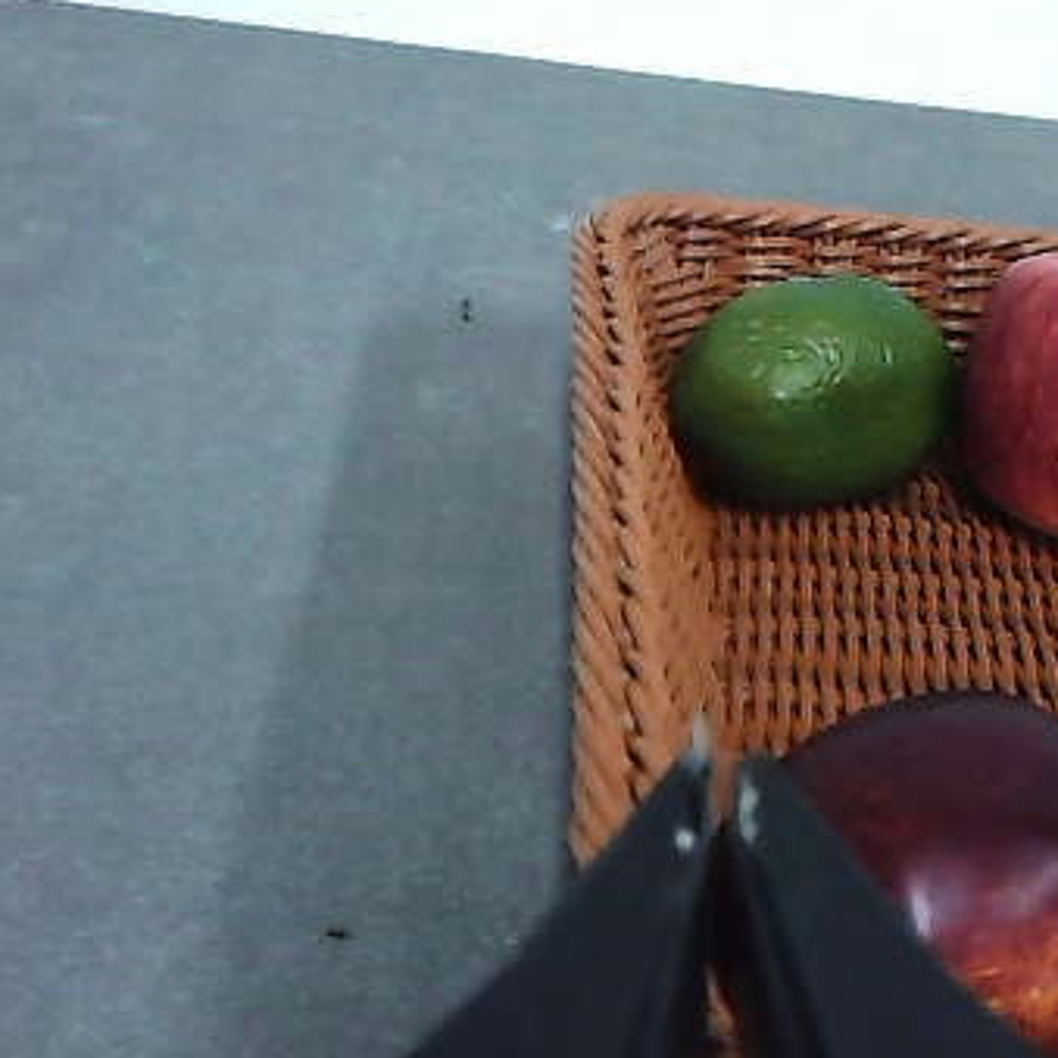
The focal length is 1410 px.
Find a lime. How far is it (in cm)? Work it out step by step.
Position in the image: (813, 385)
Edges: (672, 391), (950, 391)
Apparent span = 950 − 672 = 278 px
Actual span ≈ 7.1 cm
Depth = focal length × actual span ÷ apparent span = 1410 × 7.1 ÷ 278 = 36.0 cm
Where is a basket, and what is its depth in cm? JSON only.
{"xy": [750, 619], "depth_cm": 32.9}
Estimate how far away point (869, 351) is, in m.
0.346
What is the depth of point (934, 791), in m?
0.204
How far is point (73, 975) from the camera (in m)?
0.239
